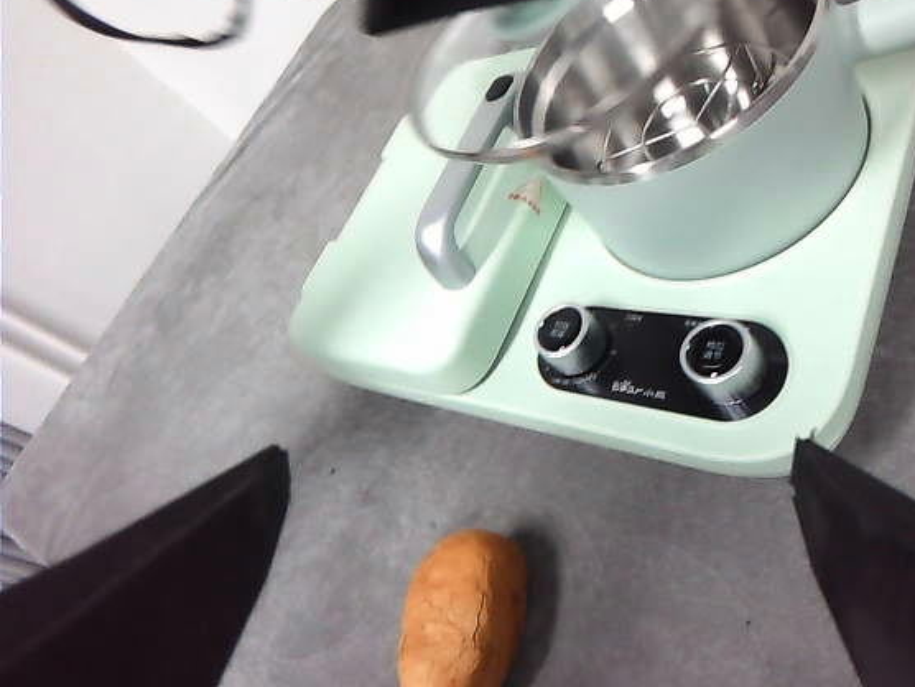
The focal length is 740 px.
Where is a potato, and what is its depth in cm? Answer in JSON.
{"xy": [466, 597], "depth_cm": 36.0}
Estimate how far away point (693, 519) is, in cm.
36.7
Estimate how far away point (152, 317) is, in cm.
81.6
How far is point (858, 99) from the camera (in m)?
0.343
